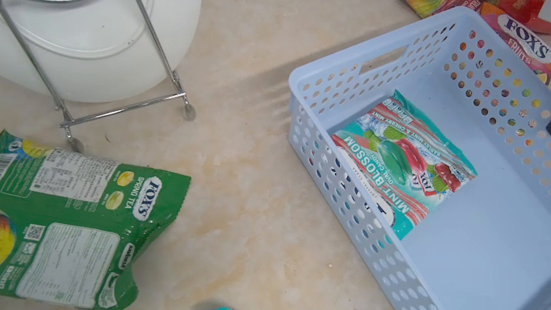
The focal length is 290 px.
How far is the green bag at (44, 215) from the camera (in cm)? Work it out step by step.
True size ≈ 12.1 cm
Endpoints: (25, 297), (61, 149)
Apparent size = √((61 - 25)² + (297 - 149)²) = 152 px
Depth = focal length · true size / apparent size = 290 · 12.1 / 152 = 23.1 cm
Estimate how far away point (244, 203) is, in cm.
29.5
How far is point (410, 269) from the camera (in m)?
0.214
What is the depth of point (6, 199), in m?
0.245
